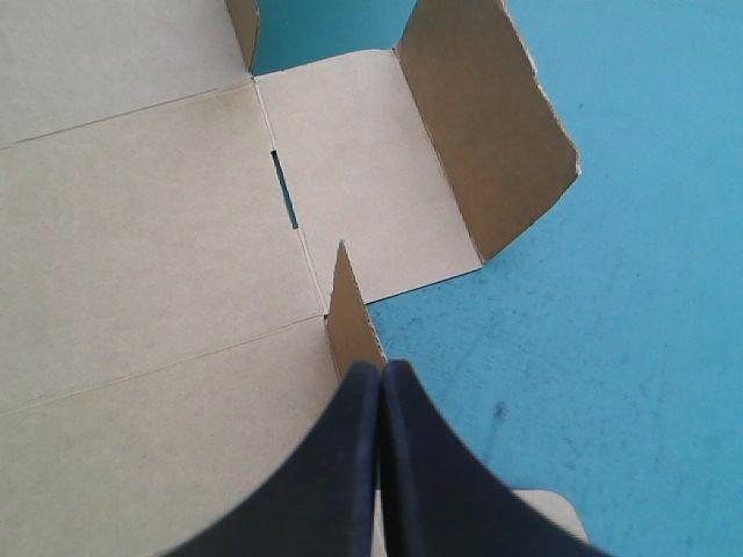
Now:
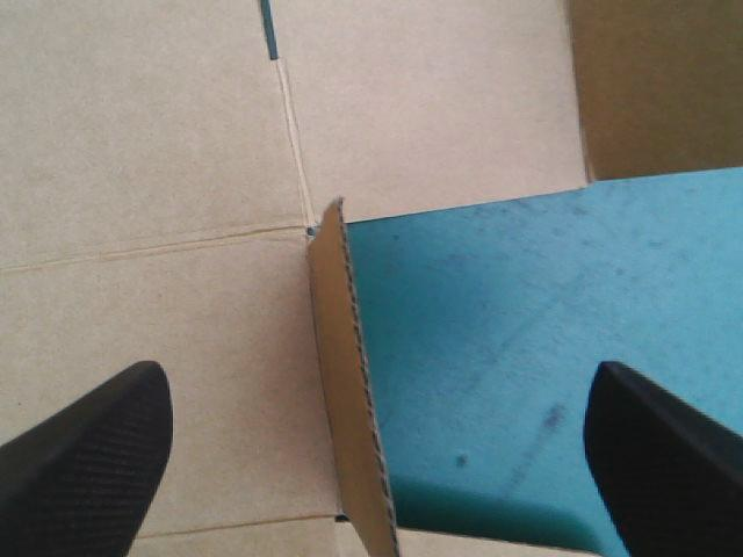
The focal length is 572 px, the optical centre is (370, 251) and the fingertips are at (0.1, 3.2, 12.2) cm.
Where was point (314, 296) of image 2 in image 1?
[333, 351]
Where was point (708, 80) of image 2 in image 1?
[511, 186]
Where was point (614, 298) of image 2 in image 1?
[516, 328]
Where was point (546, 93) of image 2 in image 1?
[447, 222]
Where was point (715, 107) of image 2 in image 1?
[518, 197]
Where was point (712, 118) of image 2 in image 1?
[518, 204]
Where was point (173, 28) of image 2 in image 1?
[238, 222]
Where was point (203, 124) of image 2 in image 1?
[258, 268]
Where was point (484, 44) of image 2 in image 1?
[408, 204]
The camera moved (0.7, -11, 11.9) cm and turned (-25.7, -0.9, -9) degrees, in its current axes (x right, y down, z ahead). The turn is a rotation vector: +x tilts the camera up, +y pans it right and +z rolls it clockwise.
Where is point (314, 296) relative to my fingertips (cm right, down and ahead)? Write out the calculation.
In image 1: (333, 351)
Lens distortion: small
With the camera's turn undone = (333, 351) rotated by (25.7, 0.9, 9) degrees = (347, 84)
Shift in y = 84 - 296 = -212 px
Pixels from centre = 84 - 251 = -167 px
Depth = (focal length · move down - pixels from centre · move ahead) / shift = (572 · (-11) - (-167) · 11.9) / (-212) = (-6292 - (-1987.3)) / (-212) = -4304.7 / (-212) = 20.3 cm
Right of the camera = (x - centre x) · depth / focal length = (314 - 370) · 20.3 / 572 = -2.0 cm
Down from the camera = (y - centre y) · depth / focal length = (296 - 251) · 20.3 / 572 = 1.6 cm
Offset = (right, down, depth) - fingertips = (-2.0, 1.6, 20.3) - (0.1, 3.2, 12.2) = (-2.1, -1.6, 8.1) cm
Between the fingers? no
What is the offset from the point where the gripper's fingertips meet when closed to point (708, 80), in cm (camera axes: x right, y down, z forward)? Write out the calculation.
In image 1: (511, 186)
Lens distortion: small
With the camera's turn undone = (511, 186) rotated by (25.7, 0.9, 9) degrees = (577, -79)
Shift in y = -79 - 80 = -159 px
Pixels from centre = -79 - 251 = -330 px
Depth = (focal length · move down - pixels from centre · move ahead) / shift = (572 · (-11) - (-330) · 11.9) / (-159) = (-6292 - (-3927)) / (-159) = -2365 / (-159) = 14.9 cm
Right of the camera = (x - centre x) · depth / focal length = (708 - 370) · 14.9 / 572 = 8.8 cm
Down from the camera = (y - centre y) · depth / focal length = (80 - 251) · 14.9 / 572 = -4.5 cm
Offset = (right, down, depth) - fingertips = (8.8, -4.5, 14.9) - (0.1, 3.2, 12.2) = (8.7, -7.7, 2.7) cm
Between the fingers? no
